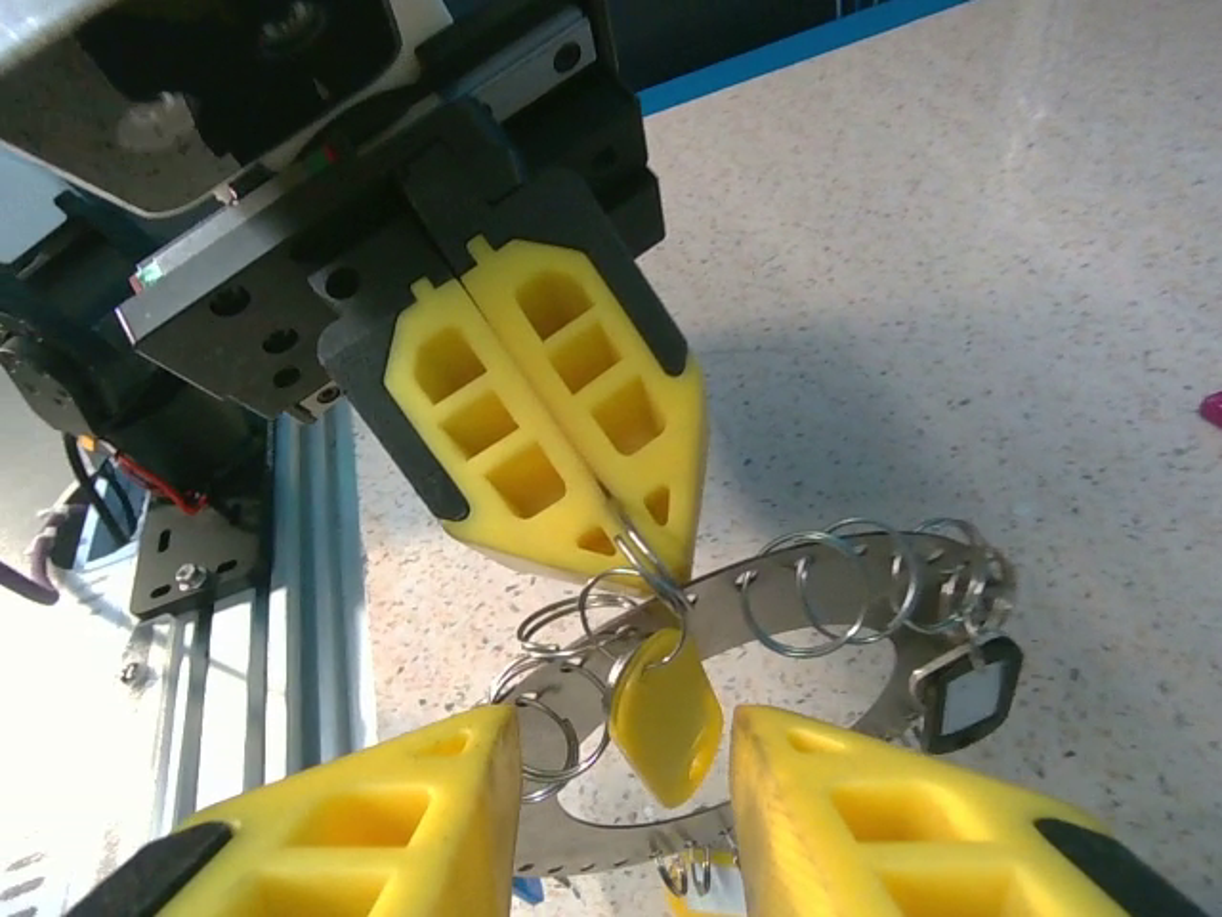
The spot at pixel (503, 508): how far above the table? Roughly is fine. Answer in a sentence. It's 18 cm up.
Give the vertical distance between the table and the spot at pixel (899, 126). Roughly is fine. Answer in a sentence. It's 0 cm up.
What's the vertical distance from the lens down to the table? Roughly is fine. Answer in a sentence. It's 27 cm up.
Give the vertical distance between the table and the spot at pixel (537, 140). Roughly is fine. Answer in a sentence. It's 21 cm up.
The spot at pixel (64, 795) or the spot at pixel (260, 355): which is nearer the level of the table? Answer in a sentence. It's the spot at pixel (64, 795).
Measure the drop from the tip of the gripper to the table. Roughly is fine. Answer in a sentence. I'd estimate 18 cm.
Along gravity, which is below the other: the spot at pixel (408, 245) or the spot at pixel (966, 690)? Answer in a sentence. The spot at pixel (966, 690) is lower.
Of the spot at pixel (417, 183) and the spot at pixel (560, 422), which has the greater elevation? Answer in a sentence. The spot at pixel (417, 183) is higher.
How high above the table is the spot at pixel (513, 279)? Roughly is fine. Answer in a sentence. It's 21 cm up.
